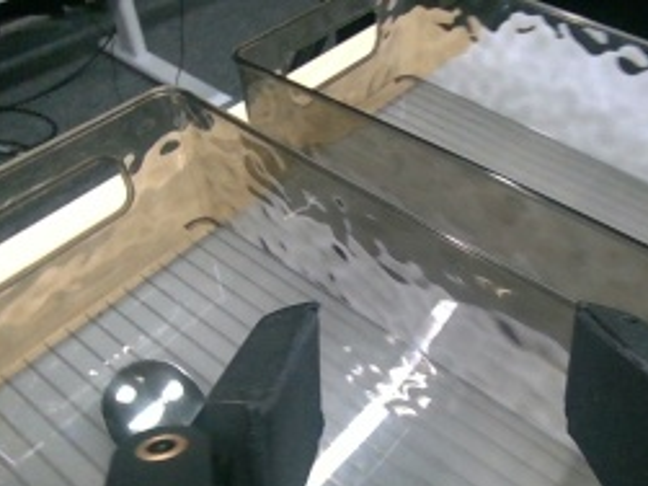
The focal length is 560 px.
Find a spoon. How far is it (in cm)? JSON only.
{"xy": [153, 396], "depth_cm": 20.7}
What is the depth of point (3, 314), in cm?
22.9
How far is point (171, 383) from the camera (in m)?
0.213
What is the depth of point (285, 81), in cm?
25.2
